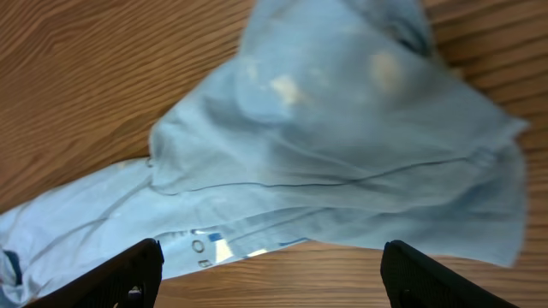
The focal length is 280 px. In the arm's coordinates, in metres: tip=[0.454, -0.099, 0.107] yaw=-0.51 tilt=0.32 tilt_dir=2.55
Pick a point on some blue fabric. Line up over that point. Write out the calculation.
Blue fabric: at (330, 145)
Going straight down, the gripper lands at: (315, 158)
Offset right in the picture ≈ 0.007 m
Offset up in the picture ≈ 0.010 m
Picture right, in the arm's axes = (cos(yaw), sin(yaw)) = (cos(-0.51), sin(-0.51)) = (0.873, -0.488)
Picture up, in the arm's axes = (-sin(yaw), cos(yaw)) = (0.488, 0.873)
Move = offset right * picture right + offset up * picture up = 0.007 * (0.873, -0.488) + 0.010 * (0.488, 0.873) = (0.011, 0.005) m
Target = tip + move = (0.454, -0.099) + (0.011, 0.005) = (0.465, -0.094) m
Length of the move = sqrt(0.011^2 + 0.005^2) = 0.012 m
Lined up to begin with (within 0.02 m)? 0.012 < 0.02, so yes
